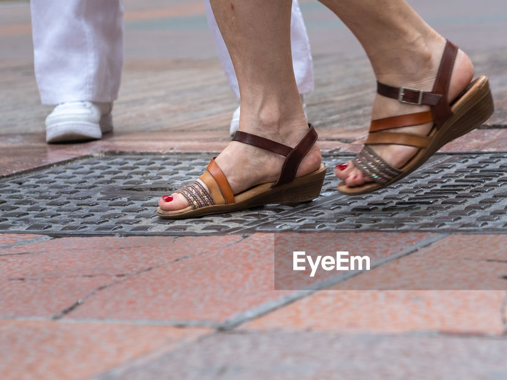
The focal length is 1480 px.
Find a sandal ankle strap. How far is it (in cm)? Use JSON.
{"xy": [430, 95], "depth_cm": 204.8}
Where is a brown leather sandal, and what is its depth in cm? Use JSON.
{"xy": [259, 194], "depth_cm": 212.9}
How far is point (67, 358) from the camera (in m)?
1.57
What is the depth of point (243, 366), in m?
1.52
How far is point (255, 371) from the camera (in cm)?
150.6
